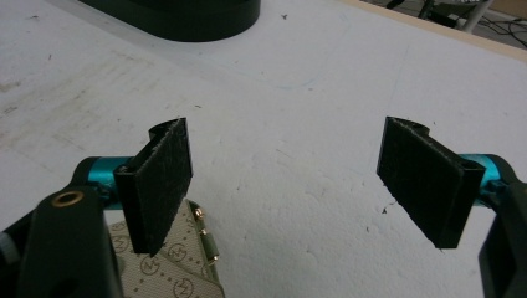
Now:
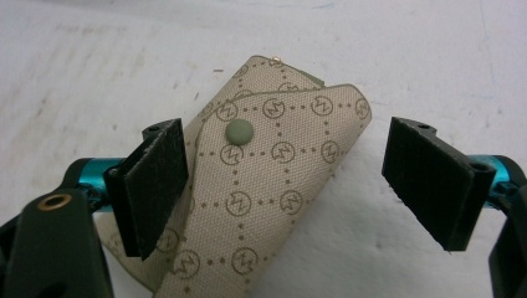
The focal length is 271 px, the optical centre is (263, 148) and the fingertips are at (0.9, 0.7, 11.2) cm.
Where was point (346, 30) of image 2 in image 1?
[290, 106]
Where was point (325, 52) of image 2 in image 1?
[270, 116]
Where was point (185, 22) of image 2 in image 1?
[192, 71]
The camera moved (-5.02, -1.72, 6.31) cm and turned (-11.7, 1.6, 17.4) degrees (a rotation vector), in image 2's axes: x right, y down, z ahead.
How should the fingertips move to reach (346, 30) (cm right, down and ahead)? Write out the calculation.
In image 1: (290, 106)
Lens distortion: small
Corrected for the turn = (290, 106) rotated by (11.7, -1.6, -17.4) degrees = (261, 42)
Disparity in x = 261 - 346 = -85 px
Pixels from centre = 261 - 263 = -2 px
Depth = (focal length * move right - pixels from centre * move ahead) / disparity = (271 * (-5.02) - (-2) * 6.31) / (-85) = (-1360.42 - (-12.62)) / (-85) = -1347.8 / (-85) = 15.9 cm
Right of the camera = (x - centre x) * depth / focal length = (346 - 263) * 15.9 / 271 = 4.9 cm
Down from the camera = (y - centre y) * depth / focal length = (30 - 148) * 15.9 / 271 = -6.9 cm
From the fingertips = (right, down, depth) - fingertips = (4.9, -6.9, 15.9) - (0.9, 0.7, 11.2) = (4.0, -7.6, 4.7) cm
Is that point where the fingertips would close? no
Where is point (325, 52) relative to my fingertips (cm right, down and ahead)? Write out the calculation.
In image 1: (270, 116)
Lens distortion: small
Corrected for the turn = (270, 116) rotated by (11.7, -1.6, -17.4) degrees = (244, 59)
Disparity in x = 244 - 325 = -81 px
Pixels from centre = 244 - 263 = -19 px
Depth = (focal length * move right - pixels from centre * move ahead) / disparity = (271 * (-5.02) - (-19) * 6.31) / (-81) = (-1360.42 - (-119.89)) / (-81) = -1240.53 / (-81) = 15.3 cm
Right of the camera = (x - centre x) * depth / focal length = (325 - 263) * 15.3 / 271 = 3.5 cm
Down from the camera = (y - centre y) * depth / focal length = (52 - 148) * 15.3 / 271 = -5.4 cm
From the fingertips = (right, down, depth) - fingertips = (3.5, -5.4, 15.3) - (0.9, 0.7, 11.2) = (2.6, -6.1, 4.1) cm
Is that point where the fingertips would close? no
